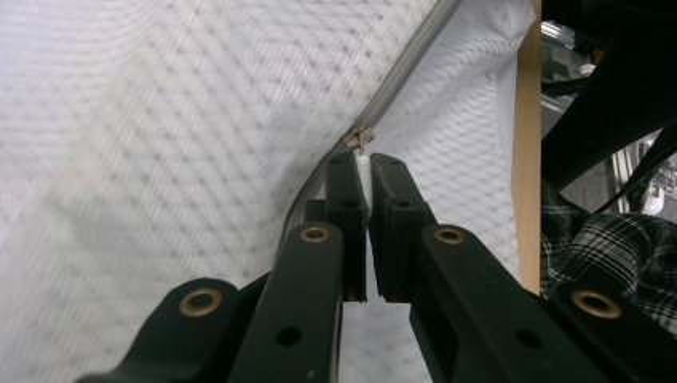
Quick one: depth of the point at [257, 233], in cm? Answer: 13.5 centimetres
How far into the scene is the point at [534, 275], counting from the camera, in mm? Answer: 172 millimetres
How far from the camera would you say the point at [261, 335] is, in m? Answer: 0.052 metres
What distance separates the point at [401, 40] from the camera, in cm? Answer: 14.7 centimetres
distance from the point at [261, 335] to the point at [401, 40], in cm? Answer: 13.4 centimetres
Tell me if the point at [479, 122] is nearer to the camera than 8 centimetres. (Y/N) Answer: N
